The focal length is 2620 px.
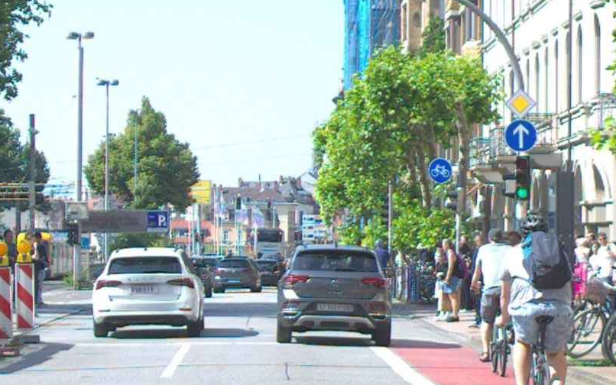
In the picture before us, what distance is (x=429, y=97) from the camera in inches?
2885

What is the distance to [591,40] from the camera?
76.0 meters

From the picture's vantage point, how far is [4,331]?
117 ft

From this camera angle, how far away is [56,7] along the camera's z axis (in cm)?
6247

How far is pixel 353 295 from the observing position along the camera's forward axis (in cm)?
3947
